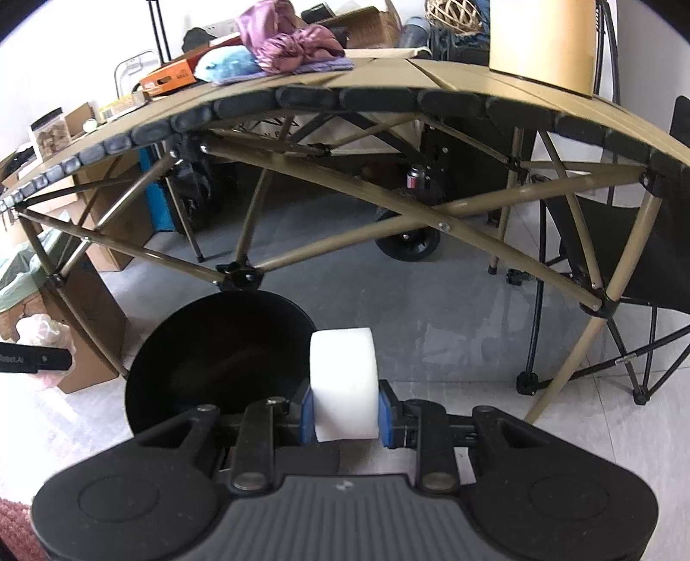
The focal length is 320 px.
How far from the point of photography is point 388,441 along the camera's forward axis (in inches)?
3.68

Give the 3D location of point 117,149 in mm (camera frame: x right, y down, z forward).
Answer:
(-136, -96, 136)

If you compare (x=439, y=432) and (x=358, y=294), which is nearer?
(x=439, y=432)

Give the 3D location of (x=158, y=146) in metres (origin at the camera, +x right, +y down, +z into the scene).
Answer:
(-0.470, -0.410, 0.617)

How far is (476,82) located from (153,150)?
0.977m

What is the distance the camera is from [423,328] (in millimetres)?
656

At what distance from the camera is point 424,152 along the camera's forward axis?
657mm

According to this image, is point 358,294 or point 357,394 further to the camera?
point 358,294

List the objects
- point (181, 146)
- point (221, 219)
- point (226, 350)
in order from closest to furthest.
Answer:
1. point (181, 146)
2. point (226, 350)
3. point (221, 219)

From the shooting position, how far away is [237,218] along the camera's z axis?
1.049m

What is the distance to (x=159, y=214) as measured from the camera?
1.000 m

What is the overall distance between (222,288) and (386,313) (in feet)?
1.406

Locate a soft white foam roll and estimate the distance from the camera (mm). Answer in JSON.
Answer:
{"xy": [343, 380], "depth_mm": 125}

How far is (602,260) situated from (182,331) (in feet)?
2.030

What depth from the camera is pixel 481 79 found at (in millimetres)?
167

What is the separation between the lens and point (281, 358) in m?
0.425

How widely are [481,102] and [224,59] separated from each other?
0.923 feet

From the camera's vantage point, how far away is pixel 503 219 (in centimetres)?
63.8
